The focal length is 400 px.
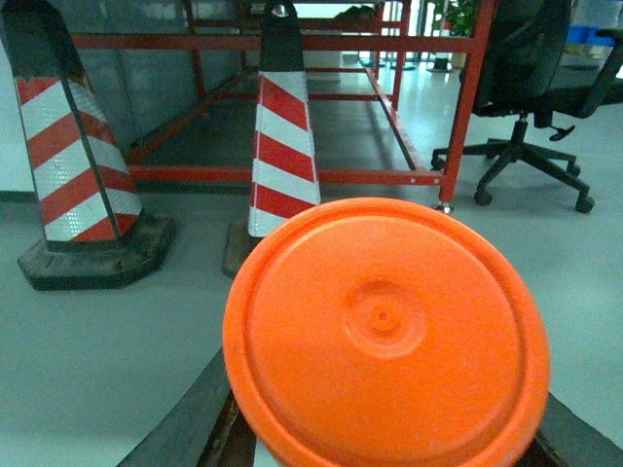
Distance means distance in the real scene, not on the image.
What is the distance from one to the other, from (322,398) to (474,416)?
0.024 metres

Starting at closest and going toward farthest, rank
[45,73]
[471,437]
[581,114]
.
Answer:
1. [471,437]
2. [45,73]
3. [581,114]

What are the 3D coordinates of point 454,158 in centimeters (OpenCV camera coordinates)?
(45.5, -28.8, 133.1)

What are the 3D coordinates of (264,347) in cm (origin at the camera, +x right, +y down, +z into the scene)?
(-0.9, 1.7, 6.4)

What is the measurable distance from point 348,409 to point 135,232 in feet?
4.017

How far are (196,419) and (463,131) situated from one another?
136.5cm

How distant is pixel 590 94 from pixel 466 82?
0.447 metres

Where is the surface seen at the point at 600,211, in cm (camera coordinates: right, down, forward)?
(105.3, -11.8, 147.0)

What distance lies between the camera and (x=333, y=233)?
66mm

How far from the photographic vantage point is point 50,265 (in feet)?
3.385

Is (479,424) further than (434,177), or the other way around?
(434,177)

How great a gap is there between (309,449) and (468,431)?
25 millimetres

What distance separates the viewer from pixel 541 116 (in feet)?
5.137

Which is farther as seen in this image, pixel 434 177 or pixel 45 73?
pixel 434 177

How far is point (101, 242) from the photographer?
1.056 m

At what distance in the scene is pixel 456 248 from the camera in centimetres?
6.5

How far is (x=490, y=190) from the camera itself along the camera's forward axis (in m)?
1.643

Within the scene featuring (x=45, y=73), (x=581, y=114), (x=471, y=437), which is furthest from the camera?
(x=581, y=114)

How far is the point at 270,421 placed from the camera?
0.062 m

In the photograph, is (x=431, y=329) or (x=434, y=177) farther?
(x=434, y=177)

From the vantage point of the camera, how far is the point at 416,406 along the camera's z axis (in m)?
0.062

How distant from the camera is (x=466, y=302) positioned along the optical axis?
6.4cm
